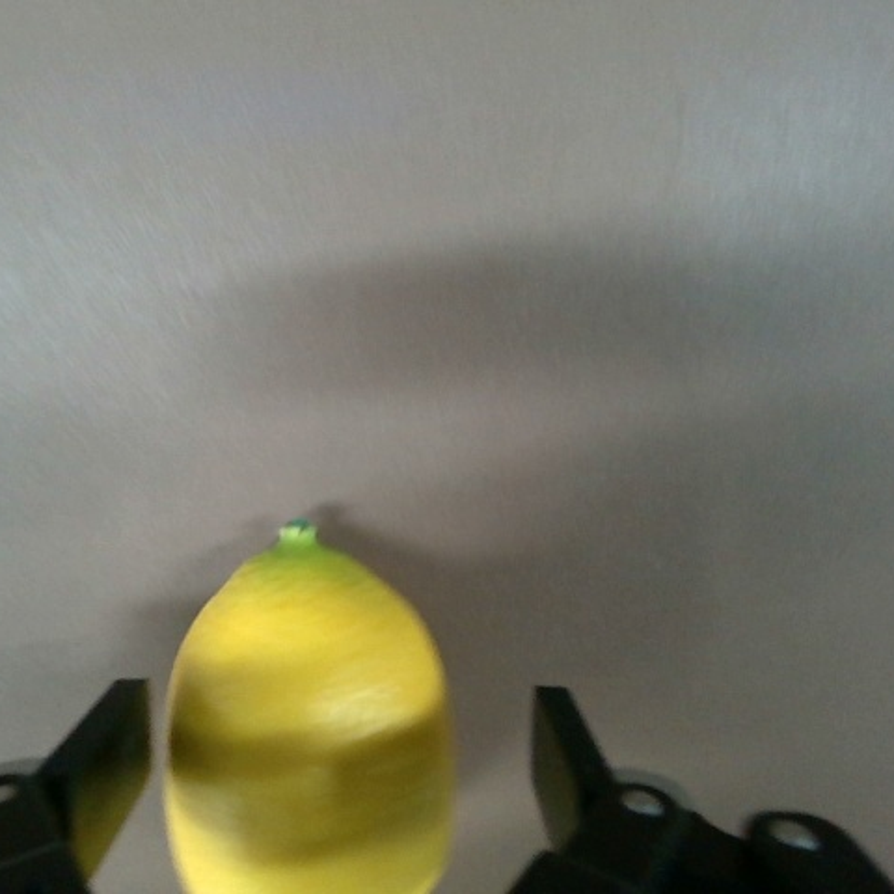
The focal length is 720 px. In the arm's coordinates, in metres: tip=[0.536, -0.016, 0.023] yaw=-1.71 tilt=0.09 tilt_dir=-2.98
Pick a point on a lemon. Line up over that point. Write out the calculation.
Lemon: pixel (310, 773)
Going straight down, the gripper lands at: (342, 727)
Error right in the image ≈ -0.005 m
Error up in the image ≈ 0.005 m (measured parallel to the ground, though from here the point appears below the landing spot)
Image right, in the arm's axes = (cos(yaw), sin(yaw)) = (cos(-1.71), sin(-1.71)) = (-0.139, -0.990)
Image up, in the arm's axes = (-sin(yaw), cos(yaw)) = (0.990, -0.139)
Move = error right × image right + error up × image up = -0.005 × (-0.139, -0.990) + 0.005 × (0.990, -0.139) = (0.006, 0.004) m
Goal = tip + move = (0.536, -0.016) + (0.006, 0.004) = (0.542, -0.012) m
Length of the move = √(0.006² + 0.004²) = 0.007 m
Already lined up (within 0.02 m)? 0.007 < 0.02, so yes
